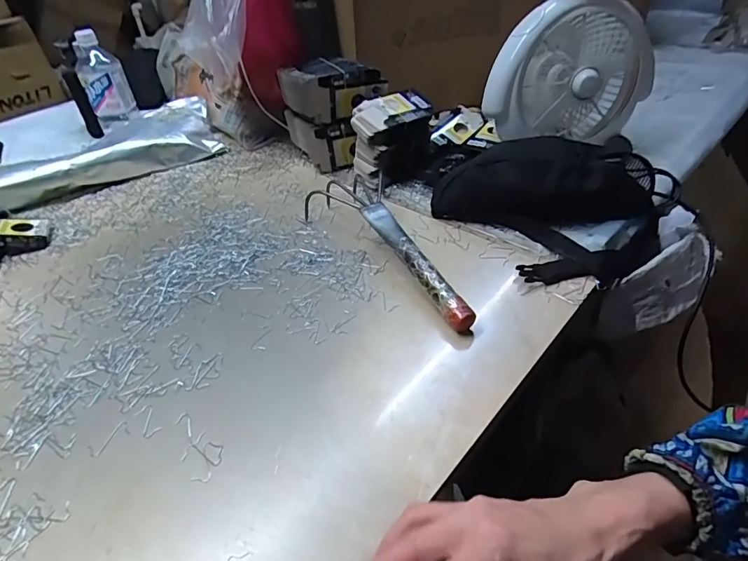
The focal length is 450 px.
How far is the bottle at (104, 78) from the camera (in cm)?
82.1
